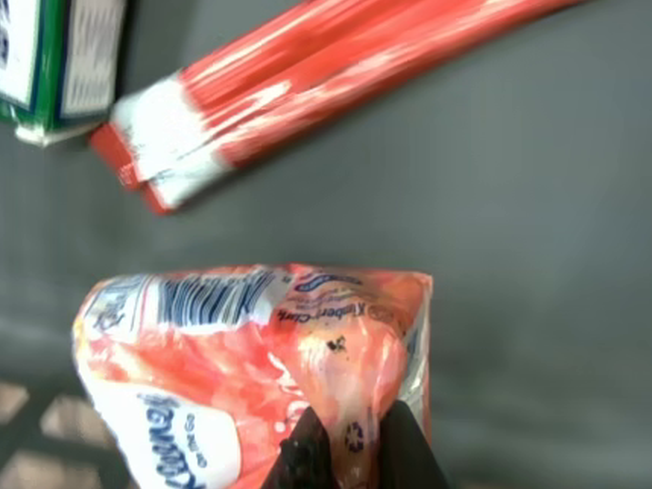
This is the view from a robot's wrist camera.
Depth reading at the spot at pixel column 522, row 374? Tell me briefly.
The camera is 162 millimeters from the spot at pixel column 522, row 374.

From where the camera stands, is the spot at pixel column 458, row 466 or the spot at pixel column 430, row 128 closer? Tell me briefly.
That would be the spot at pixel column 430, row 128.

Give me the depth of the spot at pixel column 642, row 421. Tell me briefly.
It's 163 millimeters away.

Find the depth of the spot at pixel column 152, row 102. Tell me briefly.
134 millimeters, roughly.

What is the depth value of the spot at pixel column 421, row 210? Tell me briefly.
About 145 millimeters.

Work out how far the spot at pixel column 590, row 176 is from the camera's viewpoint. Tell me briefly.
Maybe 135 millimeters.

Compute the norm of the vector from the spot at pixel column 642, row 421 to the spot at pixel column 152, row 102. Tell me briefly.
Around 188 millimeters.

